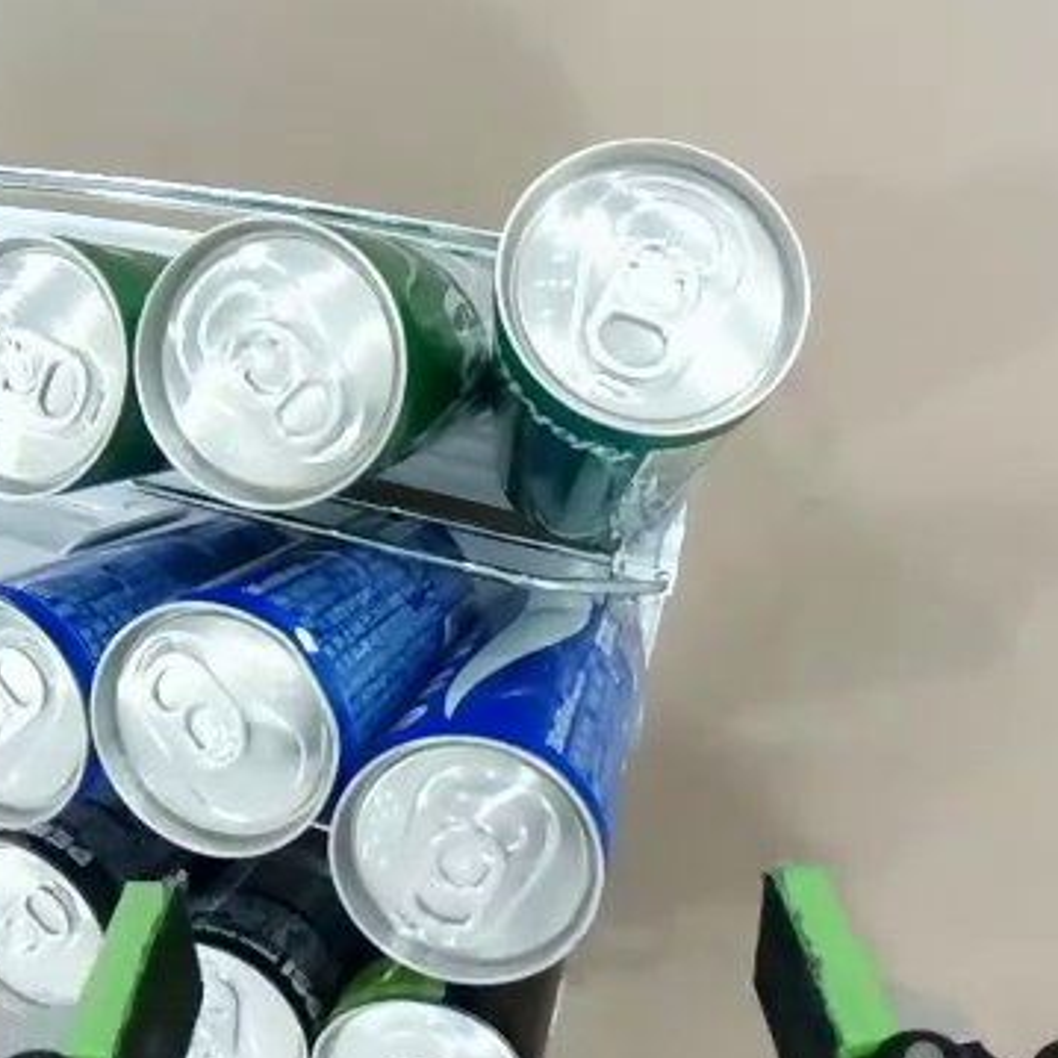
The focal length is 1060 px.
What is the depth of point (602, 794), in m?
0.201
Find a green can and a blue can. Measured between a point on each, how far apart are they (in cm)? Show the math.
Green can: pixel (25, 358), depth ≈ 19.2 cm
Blue can: pixel (470, 835), depth ≈ 19.1 cm
Offset in the image plane ≈ 12.6 cm
Depth offset = 19.2 − 19.1 = 0.1 cm
Distance = √(offset in the image plane² + depth offset²) = √(12.6² + 0.1²) = 12.6 cm
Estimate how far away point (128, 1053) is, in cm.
10.5
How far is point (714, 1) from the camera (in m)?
0.282
